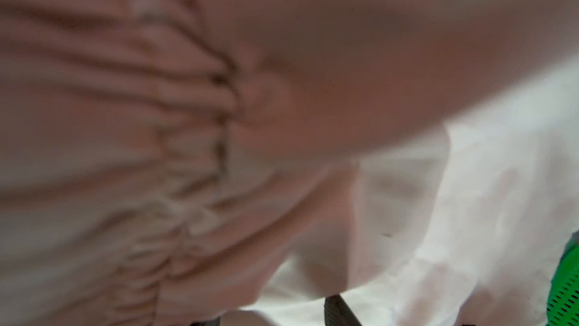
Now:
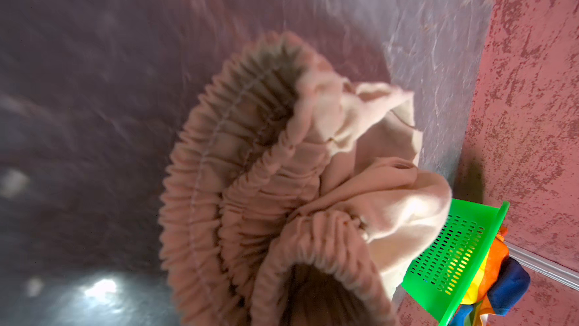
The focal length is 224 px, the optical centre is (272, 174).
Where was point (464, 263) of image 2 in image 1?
out of view
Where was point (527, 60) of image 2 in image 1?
out of view
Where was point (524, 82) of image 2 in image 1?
out of view
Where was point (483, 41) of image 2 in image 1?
out of view
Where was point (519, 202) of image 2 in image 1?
out of view
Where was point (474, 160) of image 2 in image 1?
out of view
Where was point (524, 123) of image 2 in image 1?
out of view
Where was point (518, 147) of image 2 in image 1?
out of view
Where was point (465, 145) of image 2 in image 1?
out of view
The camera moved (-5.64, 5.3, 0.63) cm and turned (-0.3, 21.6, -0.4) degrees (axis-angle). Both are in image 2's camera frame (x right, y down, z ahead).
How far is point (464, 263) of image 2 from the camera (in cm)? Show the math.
In image 1: out of view, so can't triangulate
Depth by eye ≈ 39.5 cm
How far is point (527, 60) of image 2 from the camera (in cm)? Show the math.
In image 1: out of view, so can't triangulate
Depth by eye ≈ 30.3 cm
